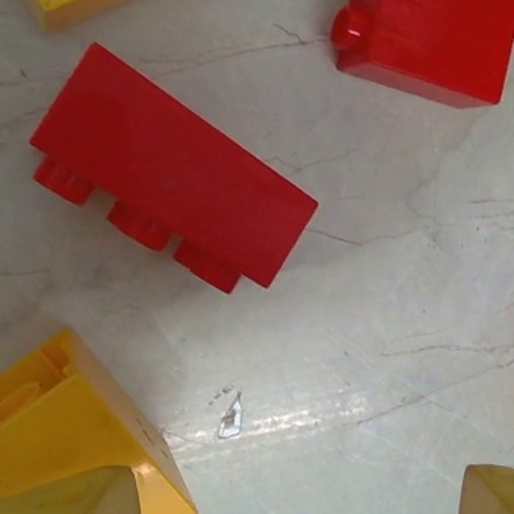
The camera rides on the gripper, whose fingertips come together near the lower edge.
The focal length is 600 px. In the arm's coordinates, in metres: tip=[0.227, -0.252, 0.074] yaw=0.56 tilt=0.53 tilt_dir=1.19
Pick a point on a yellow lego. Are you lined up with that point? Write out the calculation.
Yellow lego: pixel (46, 430)
Spot straight below the gripper: (197, 389)
Error right in the image ≈ -0.034 m
Error up in the image ≈ 0.007 m (measured in the arm's xy plane; from this camera angle, the point appears below the landing spot)
Image right, in the arm's axes = (cos(yaw), sin(yaw)) = (cos(0.56), sin(0.56)) = (0.847, 0.531)
Image up, in the arm's axes = (-sin(yaw), cos(yaw)) = (-0.531, 0.847)
Move = error right * image right + error up * image up = -0.034 * (0.847, 0.531) + 0.007 * (-0.531, 0.847) = (-0.033, -0.012) m
New position = tip + move = (0.227, -0.252) + (-0.033, -0.012) = (0.194, -0.264) m
Distance to move = sqrt((-0.033)^2 + (-0.012)^2) = 0.035 m
Lined up (within 0.02 m)? 0.035 >= 0.02, so no
